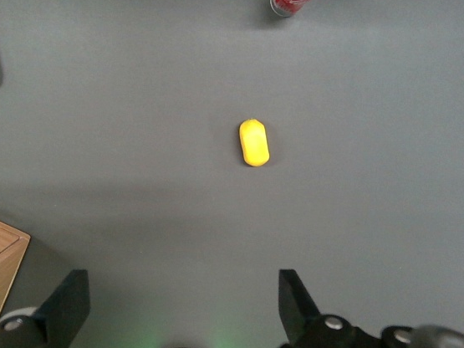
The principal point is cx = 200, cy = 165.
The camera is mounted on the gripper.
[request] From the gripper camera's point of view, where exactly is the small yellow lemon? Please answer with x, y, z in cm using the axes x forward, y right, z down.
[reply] (53.7, 8.9, -3.6)
